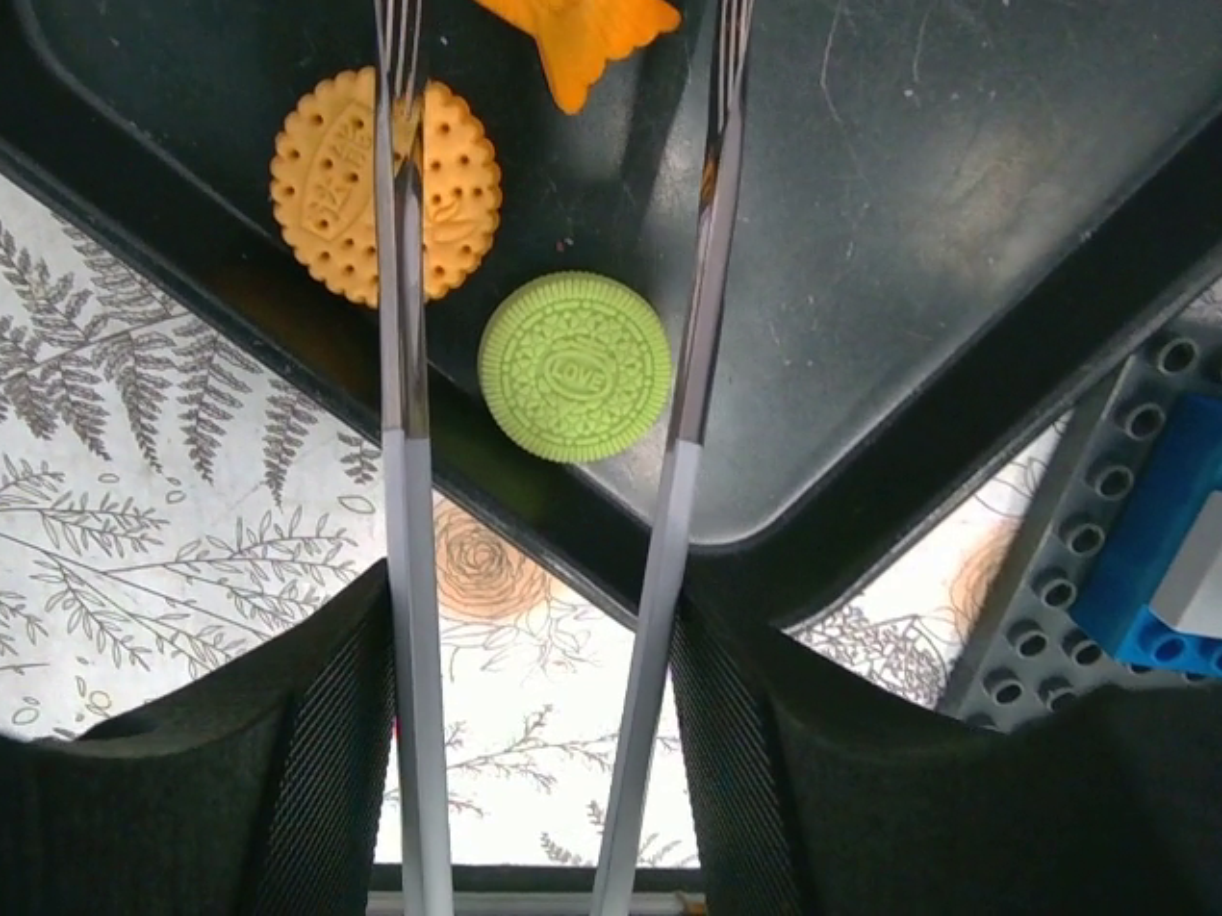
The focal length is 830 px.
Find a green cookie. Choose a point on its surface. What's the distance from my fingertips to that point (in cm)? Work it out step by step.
Where the fingertips would meet: pixel (540, 567), depth ≈ 14.9 cm
Green cookie: pixel (574, 343), depth ≈ 18.6 cm
Forward = object depth - fingertip depth = 18.6 - 14.9 = 3.7 cm
Right of the fingertips ≈ 0.7 cm
Down from the fingertips ≈ -4.6 cm
Distance = sqrt(forward^2 + right^2 + down^2) = sqrt(3.7^2 + 0.7^2 + (-4.6)^2) = 5.9 cm
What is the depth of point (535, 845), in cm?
26.1
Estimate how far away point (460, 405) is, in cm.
19.6
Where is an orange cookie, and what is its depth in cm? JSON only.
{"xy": [324, 141], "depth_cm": 16.5}
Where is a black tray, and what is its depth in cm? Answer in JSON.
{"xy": [1032, 151], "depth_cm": 17.9}
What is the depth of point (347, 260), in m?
0.175
